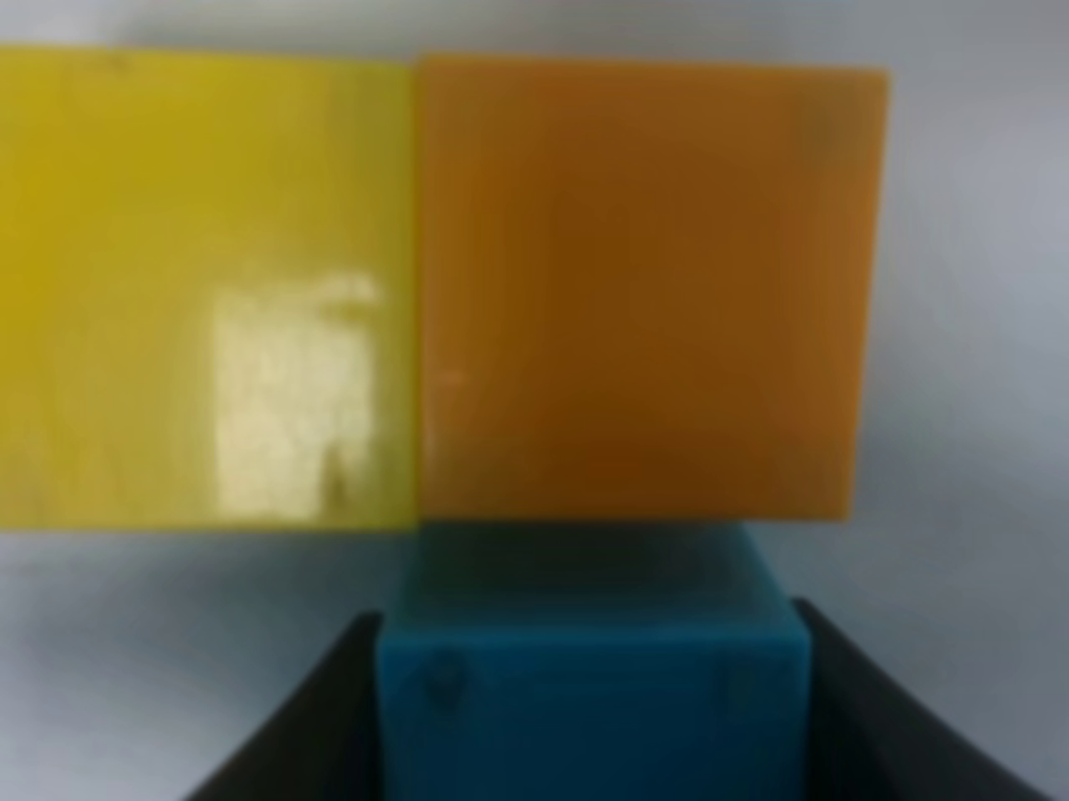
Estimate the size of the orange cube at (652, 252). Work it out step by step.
Actual size ≈ 4.0 cm
Opposite edges: (652, 65), (652, 518)
Size in the image = 518 - 65 = 453 px
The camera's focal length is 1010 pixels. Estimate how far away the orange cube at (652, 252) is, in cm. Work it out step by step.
Distance from the camera = focal length × actual size / size in the image = 1010 × 4.0 / 453 = 8.9 cm
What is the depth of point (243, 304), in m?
0.092
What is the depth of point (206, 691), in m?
0.102
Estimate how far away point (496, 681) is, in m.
0.099
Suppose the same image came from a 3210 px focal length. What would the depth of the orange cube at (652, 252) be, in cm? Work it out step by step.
Distance from the camera = focal length × actual size / size in the image = 3210 × 4.0 / 453 = 28.3 cm
